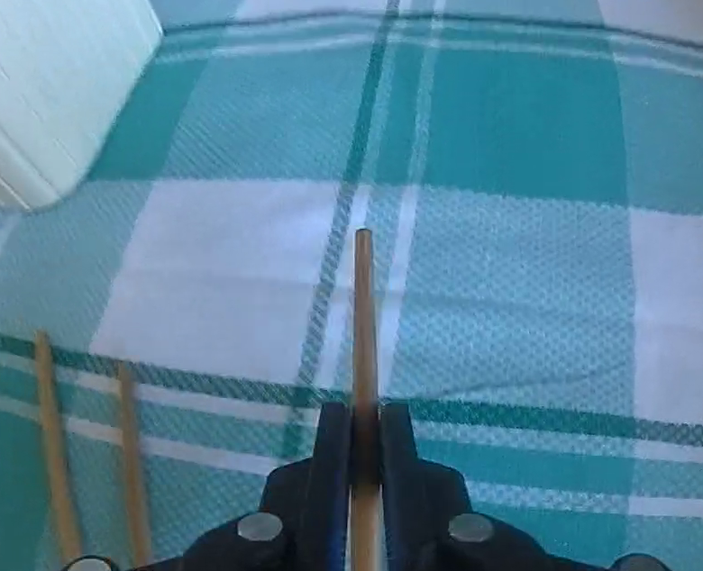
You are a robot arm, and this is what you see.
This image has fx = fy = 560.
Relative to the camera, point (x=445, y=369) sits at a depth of 160 mm.
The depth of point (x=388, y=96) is 208 mm.
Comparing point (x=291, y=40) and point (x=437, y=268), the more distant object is point (x=291, y=40).
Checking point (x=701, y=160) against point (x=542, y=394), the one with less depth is point (x=542, y=394).
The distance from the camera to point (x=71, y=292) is 192 mm.
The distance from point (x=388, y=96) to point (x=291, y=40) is 62 mm.
